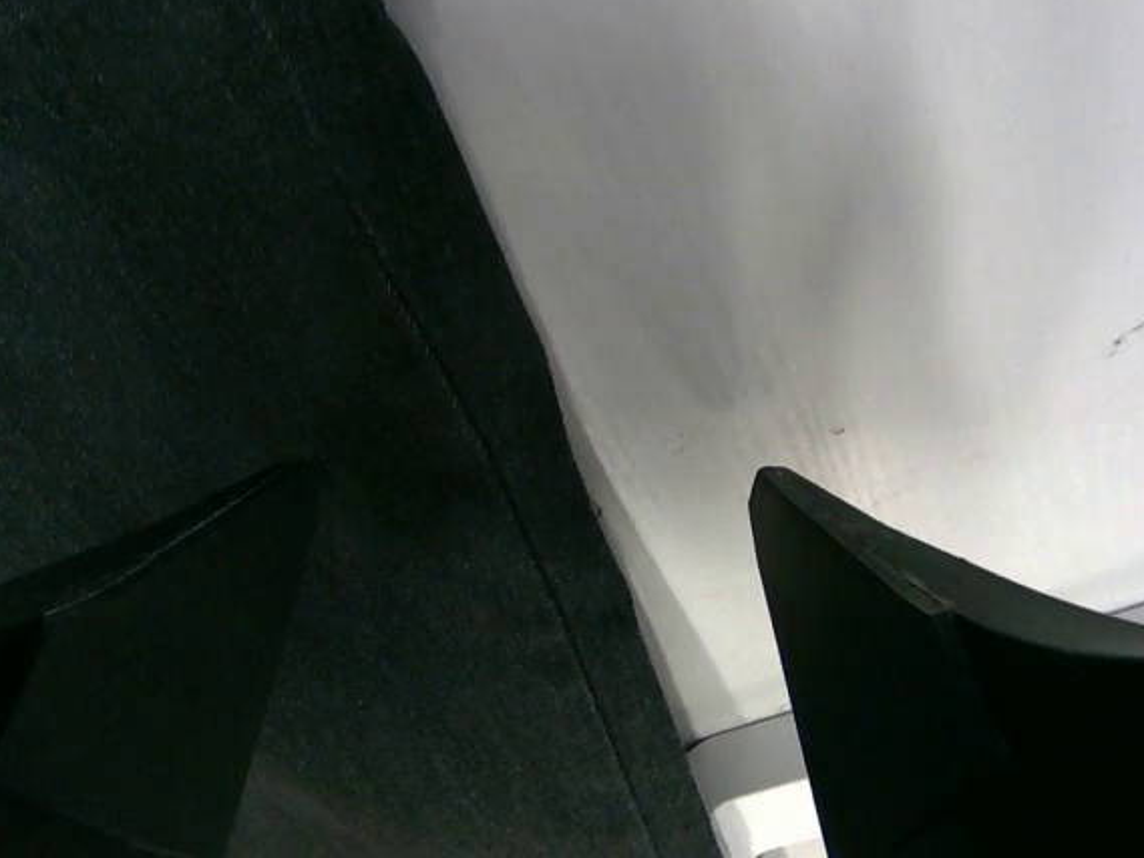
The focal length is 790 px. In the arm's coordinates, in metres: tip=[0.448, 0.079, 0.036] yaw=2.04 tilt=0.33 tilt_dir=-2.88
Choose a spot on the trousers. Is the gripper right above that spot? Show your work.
Trousers: pixel (169, 296)
Spot straight below the gripper: (531, 439)
Error right in the picture ≈ -0.065 m
Error up in the picture ≈ 0.032 m
Picture right, in the arm's axes = (cos(yaw), sin(yaw)) = (cos(2.04), sin(2.04)) = (-0.452, 0.892)
Picture up, in the arm's axes = (-sin(yaw), cos(yaw)) = (-0.892, -0.452)
Move = error right * picture right + error up * picture up = -0.065 * (-0.452, 0.892) + 0.032 * (-0.892, -0.452) = (0.001, -0.072) m
Goal = tip + move = (0.448, 0.079) + (0.001, -0.072) = (0.449, 0.007) m
Length of the move = sqrt(0.001^2 + (-0.072)^2) = 0.072 m
Lined up (within 0.02 m)? 0.072 >= 0.02, so no
